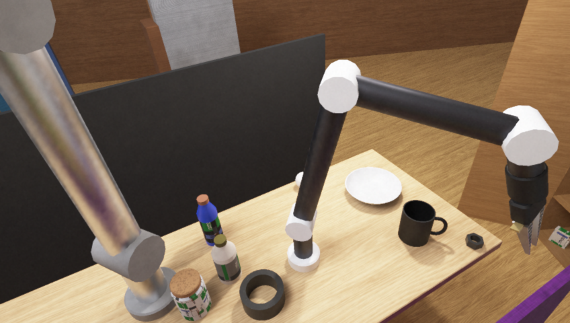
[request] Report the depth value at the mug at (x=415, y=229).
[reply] 33.6 inches
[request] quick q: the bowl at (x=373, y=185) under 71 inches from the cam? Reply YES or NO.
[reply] YES
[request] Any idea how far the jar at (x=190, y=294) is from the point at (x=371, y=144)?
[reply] 78.6 inches
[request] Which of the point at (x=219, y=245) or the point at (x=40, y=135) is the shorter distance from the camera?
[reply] the point at (x=40, y=135)
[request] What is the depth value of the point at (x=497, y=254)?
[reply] 64.0 inches
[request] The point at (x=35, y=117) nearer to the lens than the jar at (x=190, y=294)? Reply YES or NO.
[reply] YES
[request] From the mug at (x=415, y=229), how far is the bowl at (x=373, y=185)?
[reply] 10.5 inches
